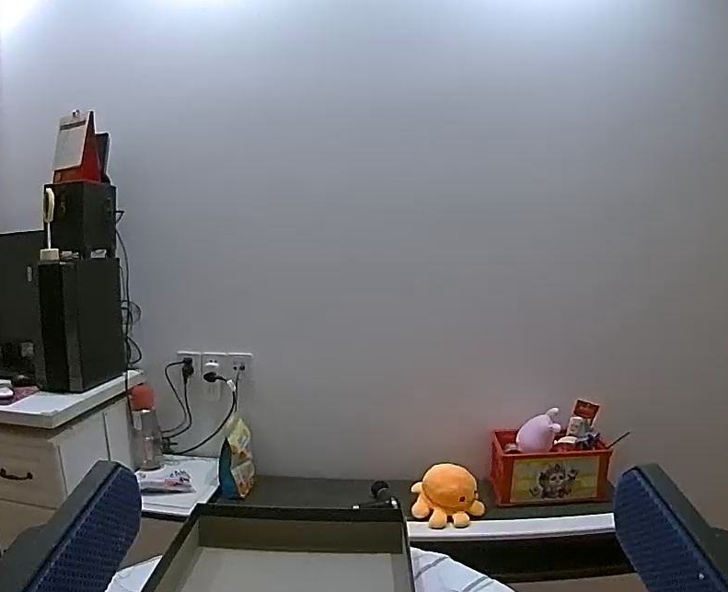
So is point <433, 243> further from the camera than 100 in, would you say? No.
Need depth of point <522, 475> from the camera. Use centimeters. Close to 144.0 cm.
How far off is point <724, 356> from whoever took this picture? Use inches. The camera is 62.7 in from point <724, 356>.
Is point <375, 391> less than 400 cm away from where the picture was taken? Yes.
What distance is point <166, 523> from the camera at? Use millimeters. It's about 1330 mm away.
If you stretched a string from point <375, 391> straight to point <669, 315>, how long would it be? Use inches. roughly 37.6 in
